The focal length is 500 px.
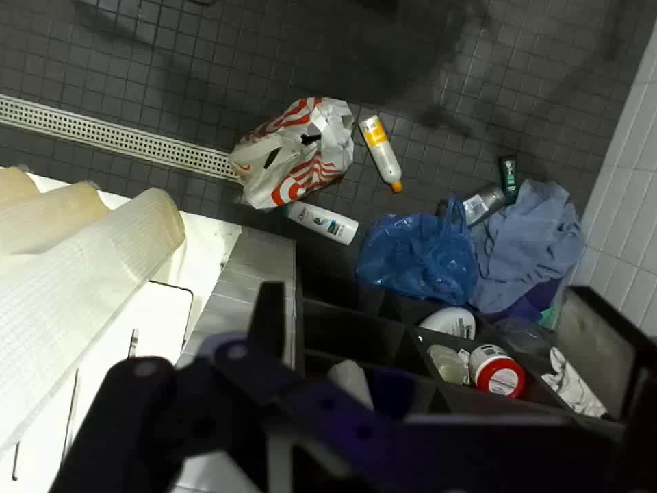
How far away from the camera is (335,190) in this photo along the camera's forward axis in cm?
141.6

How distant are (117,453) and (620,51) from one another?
165.5 centimetres

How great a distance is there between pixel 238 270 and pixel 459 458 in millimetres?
966

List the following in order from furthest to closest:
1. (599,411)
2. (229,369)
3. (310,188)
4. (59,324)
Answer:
(310,188)
(599,411)
(59,324)
(229,369)

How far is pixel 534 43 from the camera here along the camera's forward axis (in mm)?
1366

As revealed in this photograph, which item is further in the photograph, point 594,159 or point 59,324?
point 594,159

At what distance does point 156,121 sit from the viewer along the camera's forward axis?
1350 mm

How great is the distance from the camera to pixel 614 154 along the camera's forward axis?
55.32 inches

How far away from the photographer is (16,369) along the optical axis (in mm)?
522

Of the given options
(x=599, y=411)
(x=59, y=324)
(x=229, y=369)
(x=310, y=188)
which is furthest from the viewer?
(x=310, y=188)

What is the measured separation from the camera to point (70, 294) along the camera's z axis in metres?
0.67

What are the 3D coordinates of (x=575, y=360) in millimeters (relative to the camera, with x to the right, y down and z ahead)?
(74, 34, 150)

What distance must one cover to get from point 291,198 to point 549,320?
78.7 centimetres

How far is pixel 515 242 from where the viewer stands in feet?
4.63

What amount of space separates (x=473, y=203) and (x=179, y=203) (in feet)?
2.71

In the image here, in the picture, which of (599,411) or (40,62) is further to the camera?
(40,62)

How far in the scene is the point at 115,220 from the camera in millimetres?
921

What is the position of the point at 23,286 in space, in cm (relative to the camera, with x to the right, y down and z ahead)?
(-37.1, 4.9, 61.4)

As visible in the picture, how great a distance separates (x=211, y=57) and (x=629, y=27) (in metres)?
1.14

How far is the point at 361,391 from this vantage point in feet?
2.44

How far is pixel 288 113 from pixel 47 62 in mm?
651

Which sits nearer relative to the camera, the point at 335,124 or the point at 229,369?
the point at 229,369

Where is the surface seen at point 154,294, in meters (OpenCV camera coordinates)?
(-0.325, 0.089, 0.941)
